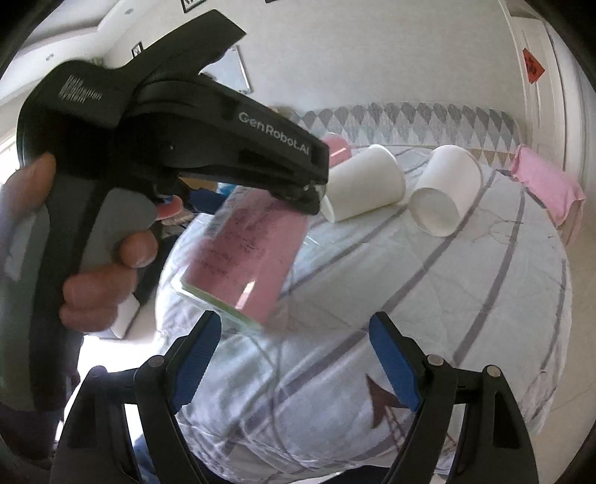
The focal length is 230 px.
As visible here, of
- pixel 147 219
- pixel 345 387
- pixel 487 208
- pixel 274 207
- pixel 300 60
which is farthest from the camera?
pixel 300 60

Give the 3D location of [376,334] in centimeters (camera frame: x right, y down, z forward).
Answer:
(4.0, 3.8, 10.2)

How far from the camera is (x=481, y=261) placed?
143 mm

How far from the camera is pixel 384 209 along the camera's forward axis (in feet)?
0.796

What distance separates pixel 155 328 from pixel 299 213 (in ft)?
4.612

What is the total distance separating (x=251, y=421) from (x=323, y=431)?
0.044 meters

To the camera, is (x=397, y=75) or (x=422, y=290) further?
(x=397, y=75)

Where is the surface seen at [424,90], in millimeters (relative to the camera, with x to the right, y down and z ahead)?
(836, -1051, 1001)

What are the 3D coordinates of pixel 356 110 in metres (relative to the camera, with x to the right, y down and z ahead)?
(0.385, -0.892, 1.174)

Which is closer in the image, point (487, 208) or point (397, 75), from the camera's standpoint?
point (487, 208)

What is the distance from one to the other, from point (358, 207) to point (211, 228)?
15.3cm

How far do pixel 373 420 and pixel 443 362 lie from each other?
0.053m

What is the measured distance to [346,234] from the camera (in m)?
0.222

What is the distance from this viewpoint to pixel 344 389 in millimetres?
107

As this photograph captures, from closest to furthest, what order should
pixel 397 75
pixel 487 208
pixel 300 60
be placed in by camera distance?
pixel 487 208, pixel 397 75, pixel 300 60

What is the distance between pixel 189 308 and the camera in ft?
0.622

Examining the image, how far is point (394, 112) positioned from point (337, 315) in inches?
55.08

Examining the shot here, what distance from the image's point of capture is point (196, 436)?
11.6 centimetres

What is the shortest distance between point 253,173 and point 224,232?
0.136 ft

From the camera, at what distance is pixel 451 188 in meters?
0.156

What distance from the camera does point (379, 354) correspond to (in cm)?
9.4

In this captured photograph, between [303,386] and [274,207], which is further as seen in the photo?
[274,207]

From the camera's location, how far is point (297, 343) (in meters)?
0.139
